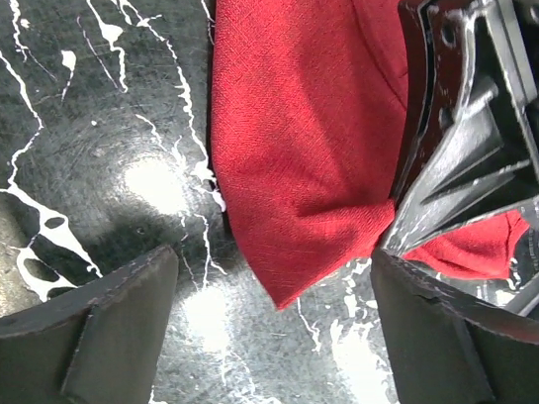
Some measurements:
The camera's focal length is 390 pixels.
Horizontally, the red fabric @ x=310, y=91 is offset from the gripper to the right.
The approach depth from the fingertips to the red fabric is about 9.7 cm.
